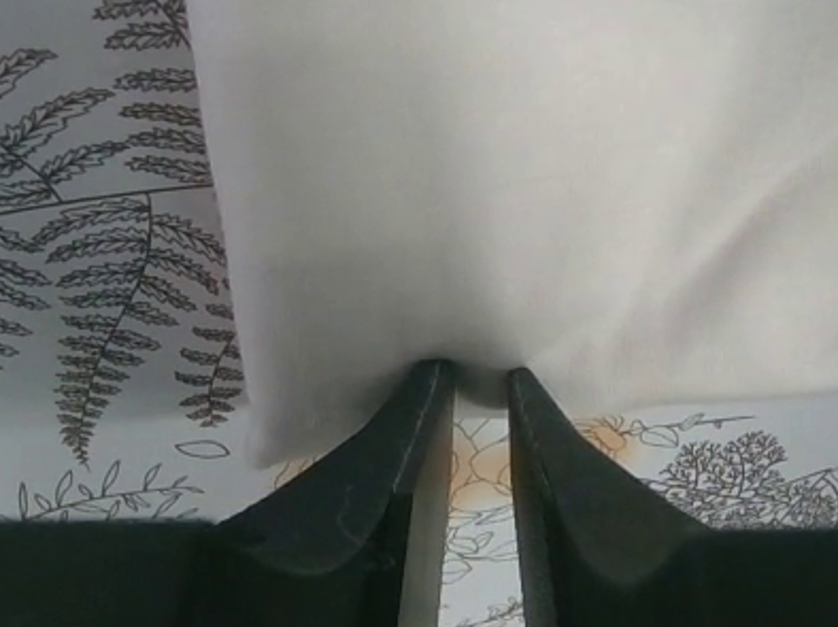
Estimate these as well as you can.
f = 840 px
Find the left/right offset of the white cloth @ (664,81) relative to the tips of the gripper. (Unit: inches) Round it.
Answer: 1 inch to the right.
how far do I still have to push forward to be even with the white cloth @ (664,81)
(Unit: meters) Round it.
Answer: 0.02 meters.
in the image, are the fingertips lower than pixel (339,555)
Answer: No.
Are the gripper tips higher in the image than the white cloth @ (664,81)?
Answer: No.
